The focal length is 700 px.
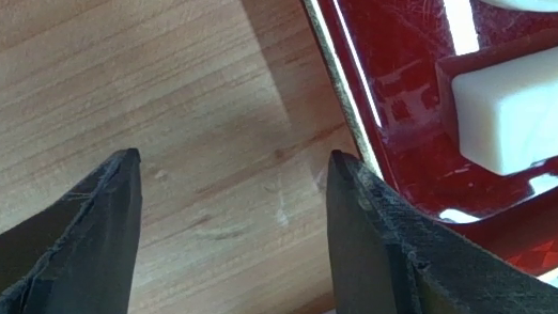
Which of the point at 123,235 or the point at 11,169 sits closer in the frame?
the point at 123,235

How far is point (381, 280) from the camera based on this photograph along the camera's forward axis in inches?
3.79

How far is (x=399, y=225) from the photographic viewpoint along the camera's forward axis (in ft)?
0.340

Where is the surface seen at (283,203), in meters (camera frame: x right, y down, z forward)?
(0.001, 0.011, 0.165)

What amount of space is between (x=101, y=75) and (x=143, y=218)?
35 mm

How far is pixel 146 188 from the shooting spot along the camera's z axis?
0.155 meters

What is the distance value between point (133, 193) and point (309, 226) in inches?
2.00

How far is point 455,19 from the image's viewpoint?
0.501 ft

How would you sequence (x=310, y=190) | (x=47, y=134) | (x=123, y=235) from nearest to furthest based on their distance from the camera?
1. (x=123, y=235)
2. (x=47, y=134)
3. (x=310, y=190)

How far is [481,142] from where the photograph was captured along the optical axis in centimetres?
15.6

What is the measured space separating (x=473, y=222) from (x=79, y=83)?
0.327 feet

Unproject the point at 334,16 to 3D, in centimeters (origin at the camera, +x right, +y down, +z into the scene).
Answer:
(1.1, -3.0, 14.6)

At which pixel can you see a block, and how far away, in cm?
(543, 106), 15.0 cm

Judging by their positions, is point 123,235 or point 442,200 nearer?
point 123,235

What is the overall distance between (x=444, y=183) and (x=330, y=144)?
0.098 ft

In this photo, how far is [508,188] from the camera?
174mm

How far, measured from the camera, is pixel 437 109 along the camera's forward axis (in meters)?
0.161

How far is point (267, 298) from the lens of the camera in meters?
0.174
